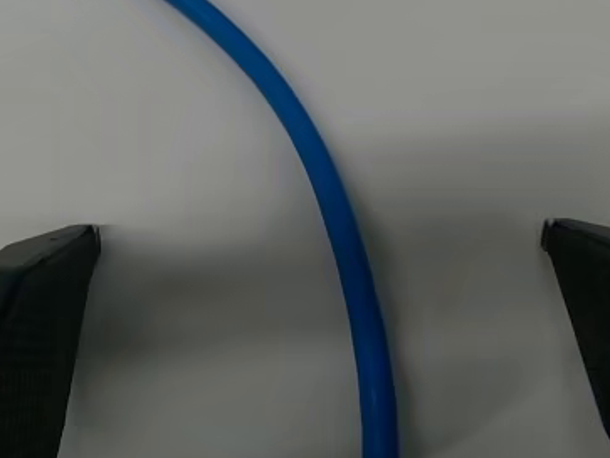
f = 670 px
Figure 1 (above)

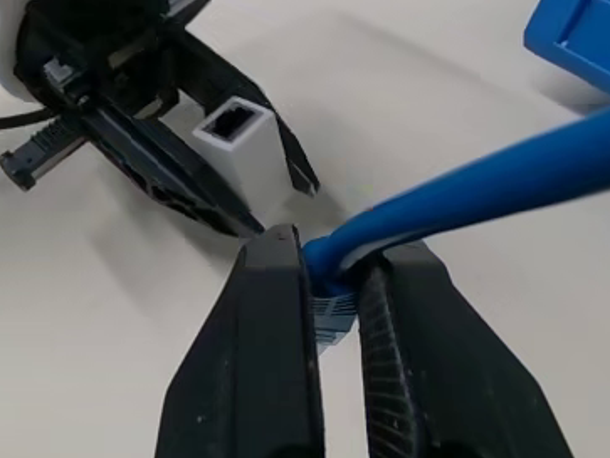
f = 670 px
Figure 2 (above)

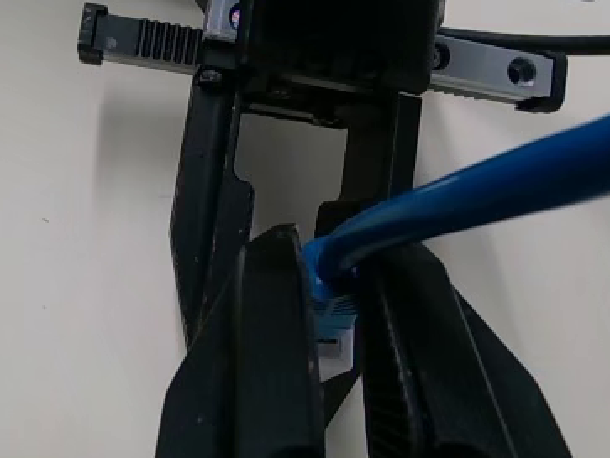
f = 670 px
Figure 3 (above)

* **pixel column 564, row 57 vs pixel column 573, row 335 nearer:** pixel column 564, row 57
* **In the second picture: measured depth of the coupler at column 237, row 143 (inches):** 7.2
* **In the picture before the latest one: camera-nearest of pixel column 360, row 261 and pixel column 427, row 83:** pixel column 360, row 261
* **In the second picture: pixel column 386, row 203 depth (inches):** 2.9
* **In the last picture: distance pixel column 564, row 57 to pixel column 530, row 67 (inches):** 0.3
